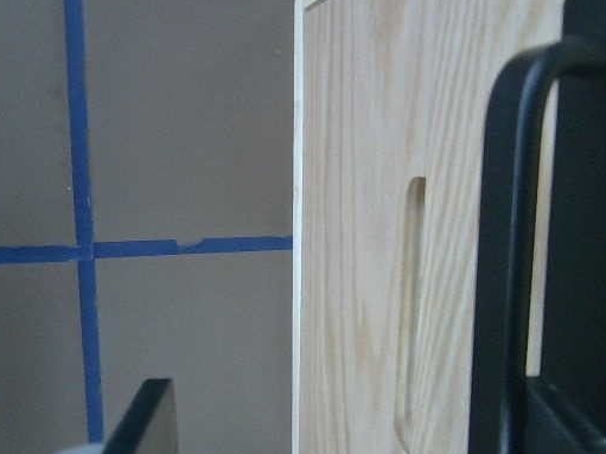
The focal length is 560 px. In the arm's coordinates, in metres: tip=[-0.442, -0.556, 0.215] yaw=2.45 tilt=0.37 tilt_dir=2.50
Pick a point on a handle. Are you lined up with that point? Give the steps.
Handle: pixel (523, 83)
Going straight down, the gripper lands at: (204, 262)
Error right in the image ≈ 0.033 m
Error up in the image ≈ 0.084 m
Image right, in the arm's axes = (cos(yaw), sin(yaw)) = (cos(2.45), sin(2.45)) = (-0.770, 0.638)
Image up, in the arm's axes = (-sin(yaw), cos(yaw)) = (-0.638, -0.770)
Move = error right × image right + error up × image up = 0.033 × (-0.770, 0.638) + 0.084 × (-0.638, -0.770) = (-0.079, -0.044) m
Goal = tip + move = (-0.442, -0.556) + (-0.079, -0.044) = (-0.521, -0.600) m
Length of the move = √((-0.079)² + (-0.044)²) = 0.090 m
Lined up (within 0.02 m)? 0.090 ≥ 0.02, so no
